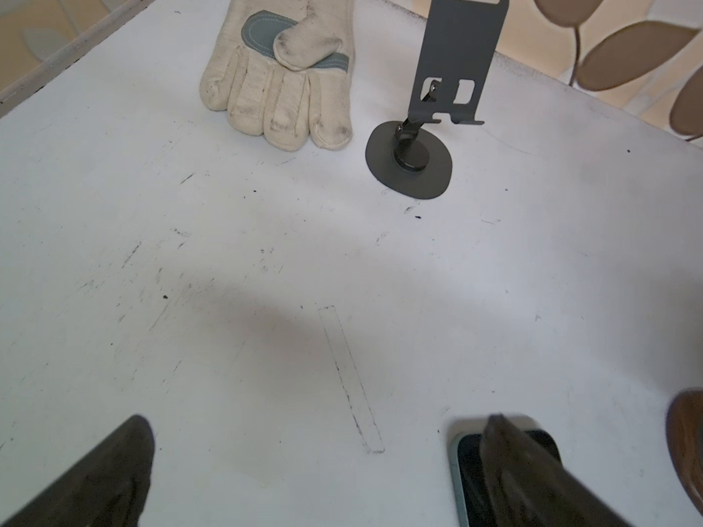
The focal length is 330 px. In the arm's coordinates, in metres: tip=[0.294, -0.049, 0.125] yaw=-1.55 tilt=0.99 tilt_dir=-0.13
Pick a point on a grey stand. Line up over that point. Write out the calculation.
Grey stand: at (457, 52)
Where the gripper would land: (275, 438)
Offset right in the picture ≈ 0.105 m
Offset up in the picture ≈ 0.225 m
Picture right, in the arm's axes = (cos(yaw), sin(yaw)) = (cos(-1.55), sin(-1.55)) = (0.021, -1.000)
Picture up, in the arm's axes = (-sin(yaw), cos(yaw)) = (1.000, 0.021)
Move = offset right × picture right + offset up × picture up = 0.105 × (0.021, -1.000) + 0.225 × (1.000, 0.021) = (0.227, -0.100) m
New position = tip + move = (0.294, -0.049) + (0.227, -0.100) = (0.521, -0.149) m
Distance to move = √(0.227² + (-0.100)²) = 0.248 m
Lined up before moving (within 0.02 m)? 0.248 ≥ 0.02, so no
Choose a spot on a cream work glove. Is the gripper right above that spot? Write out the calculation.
Cream work glove: at (282, 67)
Where the gripper would land: (275, 438)
Offset right in the picture ≈ -0.013 m, ignoring height (the point only appears right of the landing spot because of the viewpoint)
Offset up in the picture ≈ 0.286 m
Picture right, in the arm's axes = (cos(yaw), sin(yaw)) = (cos(-1.55), sin(-1.55)) = (0.021, -1.000)
Picture up, in the arm's axes = (-sin(yaw), cos(yaw)) = (1.000, 0.021)
Move = offset right × picture right + offset up × picture up = -0.013 × (0.021, -1.000) + 0.286 × (1.000, 0.021) = (0.286, 0.019) m
New position = tip + move = (0.294, -0.049) + (0.286, 0.019) = (0.580, -0.030) m
Distance to move = √(0.286² + 0.019²) = 0.287 m
Lined up (within 0.02 m)? 0.287 ≥ 0.02, so no
